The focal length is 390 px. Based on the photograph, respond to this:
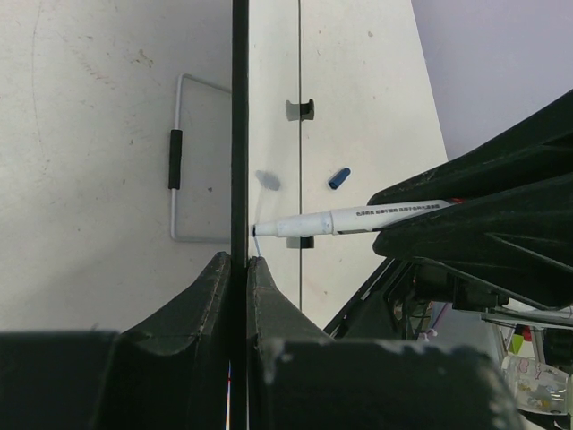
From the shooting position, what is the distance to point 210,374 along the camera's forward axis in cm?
7.6

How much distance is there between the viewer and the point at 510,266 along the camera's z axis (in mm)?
157

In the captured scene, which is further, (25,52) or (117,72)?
(117,72)

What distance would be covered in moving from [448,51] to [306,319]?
808mm

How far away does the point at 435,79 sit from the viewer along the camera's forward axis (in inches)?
31.26

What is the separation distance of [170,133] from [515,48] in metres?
0.649

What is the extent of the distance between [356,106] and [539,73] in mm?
367

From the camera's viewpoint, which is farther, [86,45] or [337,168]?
[337,168]

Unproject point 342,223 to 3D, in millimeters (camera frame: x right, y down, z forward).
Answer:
(21, 3, 147)

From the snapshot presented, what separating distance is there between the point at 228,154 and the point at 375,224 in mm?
260

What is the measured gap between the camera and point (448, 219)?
139 millimetres

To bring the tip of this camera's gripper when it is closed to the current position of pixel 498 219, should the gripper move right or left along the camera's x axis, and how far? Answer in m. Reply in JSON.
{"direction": "right", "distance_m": 0.087}

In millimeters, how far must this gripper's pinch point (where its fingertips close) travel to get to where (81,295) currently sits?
186

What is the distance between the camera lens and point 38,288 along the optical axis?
9.89 inches

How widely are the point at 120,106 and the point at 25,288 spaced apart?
0.508 feet

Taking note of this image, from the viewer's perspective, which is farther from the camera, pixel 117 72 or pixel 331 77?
pixel 331 77

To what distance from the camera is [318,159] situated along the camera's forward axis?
0.491 m

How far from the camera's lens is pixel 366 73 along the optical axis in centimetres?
59.0

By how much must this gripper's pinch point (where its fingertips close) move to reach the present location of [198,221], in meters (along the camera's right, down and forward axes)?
(-0.064, -0.013, 0.204)

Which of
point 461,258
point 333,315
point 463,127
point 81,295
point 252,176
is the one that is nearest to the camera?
point 461,258

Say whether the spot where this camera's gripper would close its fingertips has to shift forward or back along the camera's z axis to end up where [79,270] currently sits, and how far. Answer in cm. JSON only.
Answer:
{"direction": "forward", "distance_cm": 12.4}

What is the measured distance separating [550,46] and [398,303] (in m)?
0.491

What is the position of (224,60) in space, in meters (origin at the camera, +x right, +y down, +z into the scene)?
(-0.063, -0.155, 0.387)

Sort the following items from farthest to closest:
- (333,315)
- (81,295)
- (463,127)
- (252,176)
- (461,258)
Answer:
1. (463,127)
2. (333,315)
3. (252,176)
4. (81,295)
5. (461,258)

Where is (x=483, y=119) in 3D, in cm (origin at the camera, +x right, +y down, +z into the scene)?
(37.8, -18.3, 77.8)

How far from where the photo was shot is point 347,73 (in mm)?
552

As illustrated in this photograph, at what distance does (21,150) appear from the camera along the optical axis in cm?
24.9
